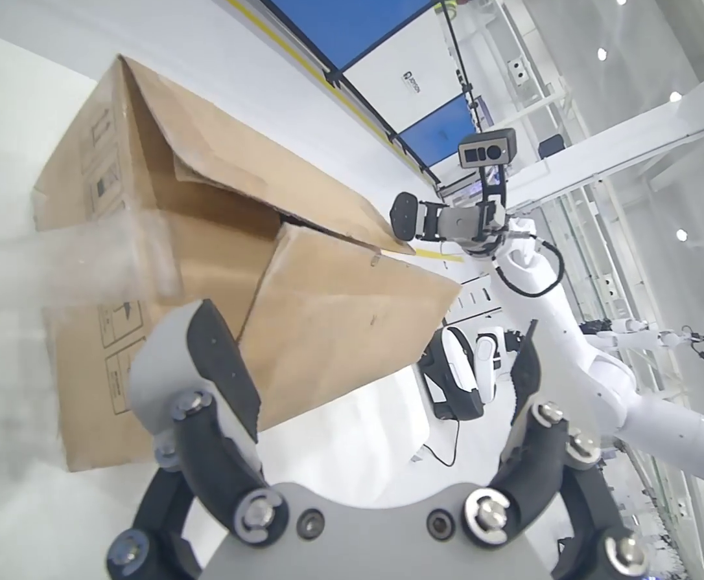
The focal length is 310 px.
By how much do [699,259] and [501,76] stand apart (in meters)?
4.253

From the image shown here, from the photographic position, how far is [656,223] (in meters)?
4.482

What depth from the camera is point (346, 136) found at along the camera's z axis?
8.925ft

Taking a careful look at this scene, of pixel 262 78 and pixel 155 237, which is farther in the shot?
pixel 262 78

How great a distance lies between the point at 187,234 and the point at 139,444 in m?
0.116

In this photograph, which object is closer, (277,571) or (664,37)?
(277,571)

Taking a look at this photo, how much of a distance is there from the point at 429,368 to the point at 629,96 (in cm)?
548.5

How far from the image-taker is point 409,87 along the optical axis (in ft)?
10.357

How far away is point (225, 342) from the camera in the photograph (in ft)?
0.342

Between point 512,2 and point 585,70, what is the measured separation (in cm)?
160.7

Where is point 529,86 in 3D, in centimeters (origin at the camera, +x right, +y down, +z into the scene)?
(295.9, -343.0, 498.8)

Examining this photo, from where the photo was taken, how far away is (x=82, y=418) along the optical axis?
19.7 cm

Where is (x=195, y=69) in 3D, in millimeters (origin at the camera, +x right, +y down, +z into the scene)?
(-713, -1003, 1453)

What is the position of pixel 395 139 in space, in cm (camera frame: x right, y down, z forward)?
(54.6, -187.8, 390.1)

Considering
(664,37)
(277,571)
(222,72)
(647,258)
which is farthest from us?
(647,258)

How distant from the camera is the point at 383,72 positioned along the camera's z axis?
2.911m

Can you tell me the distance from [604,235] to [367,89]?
4.803 m

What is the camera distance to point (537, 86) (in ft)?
16.241

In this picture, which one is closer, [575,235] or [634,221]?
[634,221]

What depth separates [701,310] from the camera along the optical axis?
13.238 feet

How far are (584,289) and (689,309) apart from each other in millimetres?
1540

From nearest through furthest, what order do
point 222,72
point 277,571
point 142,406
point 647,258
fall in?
point 277,571 < point 142,406 < point 222,72 < point 647,258

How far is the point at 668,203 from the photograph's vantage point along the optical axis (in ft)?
14.383
